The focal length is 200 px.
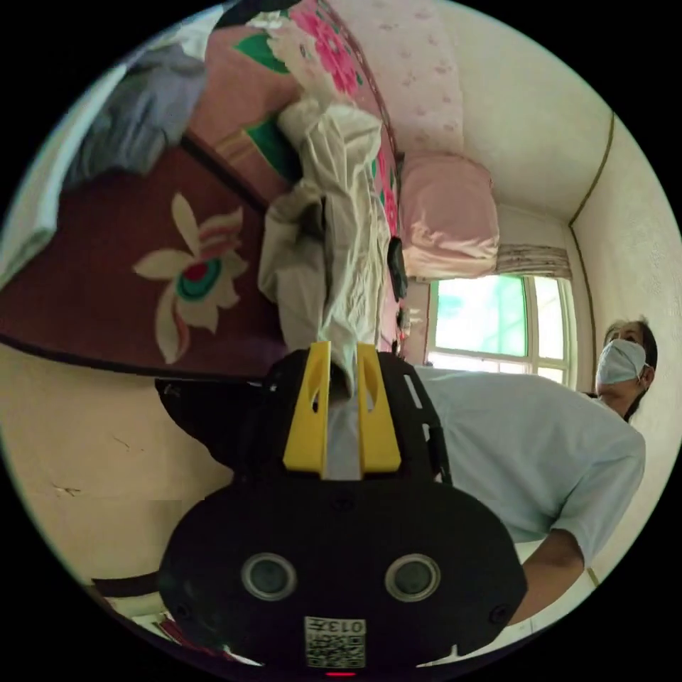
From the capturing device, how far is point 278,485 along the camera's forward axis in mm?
49

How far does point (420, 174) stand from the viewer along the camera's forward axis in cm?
118.3

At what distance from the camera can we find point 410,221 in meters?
1.258

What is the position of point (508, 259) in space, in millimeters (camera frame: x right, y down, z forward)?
(1550, -821, 1395)

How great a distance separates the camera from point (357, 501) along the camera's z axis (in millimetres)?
46

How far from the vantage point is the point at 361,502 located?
45 millimetres

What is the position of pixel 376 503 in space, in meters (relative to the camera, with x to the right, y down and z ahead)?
(0.009, 0.043, 0.045)

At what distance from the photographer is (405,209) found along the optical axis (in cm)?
125.3

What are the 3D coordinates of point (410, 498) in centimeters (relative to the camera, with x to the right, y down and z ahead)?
(1.9, 4.3, 4.5)

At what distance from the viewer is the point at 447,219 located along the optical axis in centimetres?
121.1

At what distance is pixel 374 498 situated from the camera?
46mm

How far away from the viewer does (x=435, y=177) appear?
1.160 meters
